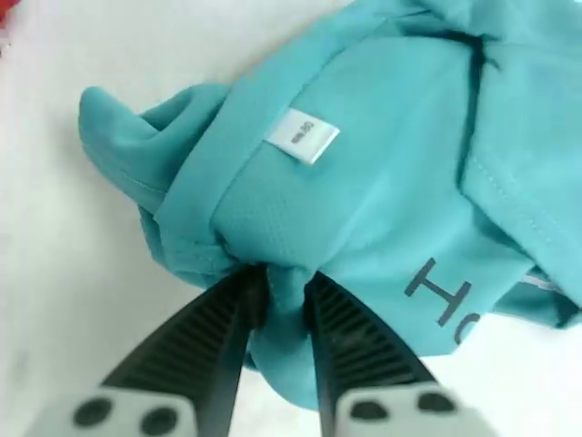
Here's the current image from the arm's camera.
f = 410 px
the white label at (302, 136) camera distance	5.6 inches
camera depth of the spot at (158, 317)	6.8 inches
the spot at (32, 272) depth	6.6 inches
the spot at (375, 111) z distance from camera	6.0 inches
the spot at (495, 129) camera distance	6.4 inches
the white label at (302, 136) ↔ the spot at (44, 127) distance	4.1 inches
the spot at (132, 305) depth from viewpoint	6.7 inches
